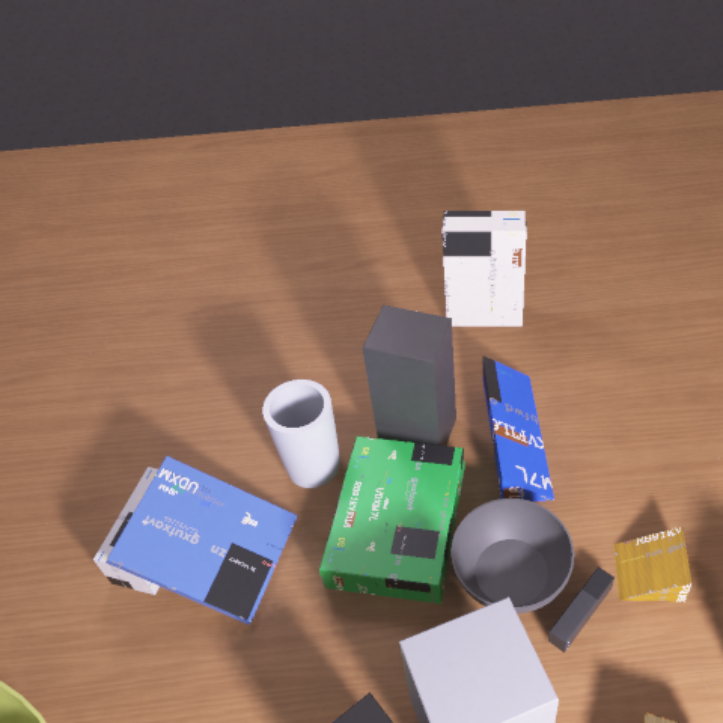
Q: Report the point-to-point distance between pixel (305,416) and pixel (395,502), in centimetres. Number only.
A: 10.6
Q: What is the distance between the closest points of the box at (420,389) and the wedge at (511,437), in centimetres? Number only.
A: 2.7
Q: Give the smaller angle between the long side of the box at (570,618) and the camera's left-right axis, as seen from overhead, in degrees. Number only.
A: 47
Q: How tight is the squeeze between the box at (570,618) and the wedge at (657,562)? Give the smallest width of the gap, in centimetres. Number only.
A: 0.4
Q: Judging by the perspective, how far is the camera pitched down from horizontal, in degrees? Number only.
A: 49
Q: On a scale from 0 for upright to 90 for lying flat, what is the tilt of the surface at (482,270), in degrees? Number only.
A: 0
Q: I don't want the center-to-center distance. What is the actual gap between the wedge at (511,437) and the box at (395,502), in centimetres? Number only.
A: 2.6
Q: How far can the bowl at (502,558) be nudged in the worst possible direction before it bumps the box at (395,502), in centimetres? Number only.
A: 0.5
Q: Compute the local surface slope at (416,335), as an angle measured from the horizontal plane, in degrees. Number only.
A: 0
